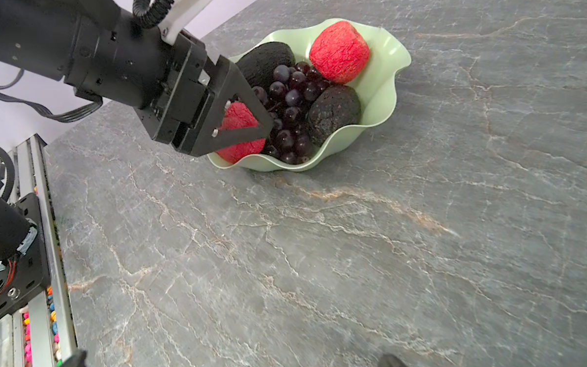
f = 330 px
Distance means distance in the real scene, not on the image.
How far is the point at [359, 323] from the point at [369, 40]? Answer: 10.6in.
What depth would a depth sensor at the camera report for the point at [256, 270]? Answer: 11.4in.
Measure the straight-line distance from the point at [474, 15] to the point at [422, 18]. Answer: 2.3in.
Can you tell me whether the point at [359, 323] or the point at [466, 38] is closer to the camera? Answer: The point at [359, 323].
